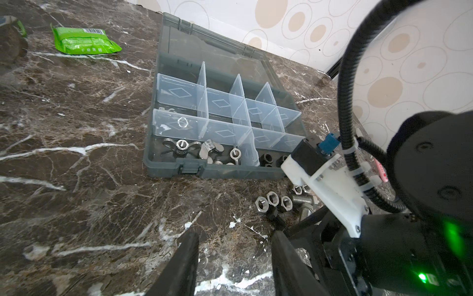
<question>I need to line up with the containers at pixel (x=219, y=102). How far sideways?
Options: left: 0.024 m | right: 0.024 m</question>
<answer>left: 0.024 m</answer>
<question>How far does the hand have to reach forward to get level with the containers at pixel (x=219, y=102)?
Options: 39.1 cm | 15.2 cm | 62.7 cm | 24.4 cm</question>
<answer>24.4 cm</answer>
